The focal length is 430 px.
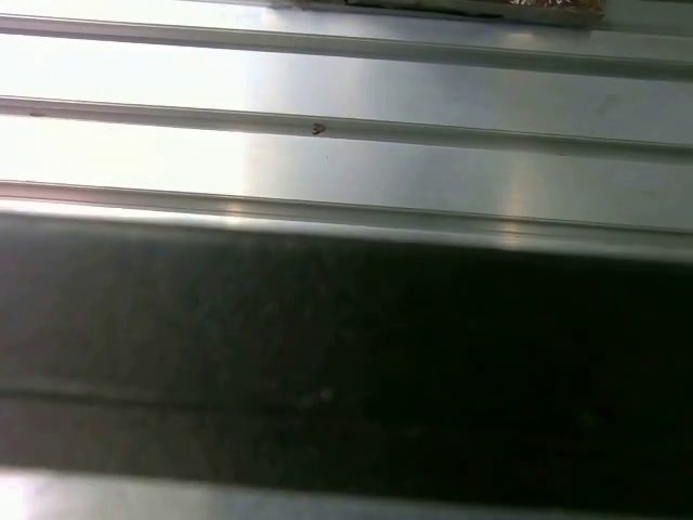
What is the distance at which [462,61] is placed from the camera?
200 mm

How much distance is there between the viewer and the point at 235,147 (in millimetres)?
198

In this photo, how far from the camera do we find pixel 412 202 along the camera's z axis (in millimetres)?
194

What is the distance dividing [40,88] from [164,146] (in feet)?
0.215

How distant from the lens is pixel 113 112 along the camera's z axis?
0.655 ft

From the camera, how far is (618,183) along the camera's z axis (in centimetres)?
19.3

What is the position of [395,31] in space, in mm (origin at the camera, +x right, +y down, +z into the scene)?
(24, -110, 201)

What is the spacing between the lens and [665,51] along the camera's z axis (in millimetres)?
201

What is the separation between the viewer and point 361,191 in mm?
195

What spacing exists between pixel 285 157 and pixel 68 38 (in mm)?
120

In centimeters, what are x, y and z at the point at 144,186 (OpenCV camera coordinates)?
(-9.0, -3.5, 19.4)

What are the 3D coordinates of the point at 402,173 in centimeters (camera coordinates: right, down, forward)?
(2.7, -4.1, 19.6)

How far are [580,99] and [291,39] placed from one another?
138 millimetres

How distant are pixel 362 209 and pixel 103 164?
12.0cm

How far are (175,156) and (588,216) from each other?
0.189 metres

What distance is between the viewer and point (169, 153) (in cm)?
19.7

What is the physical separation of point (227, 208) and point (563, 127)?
158 mm

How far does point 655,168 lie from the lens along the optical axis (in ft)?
0.639
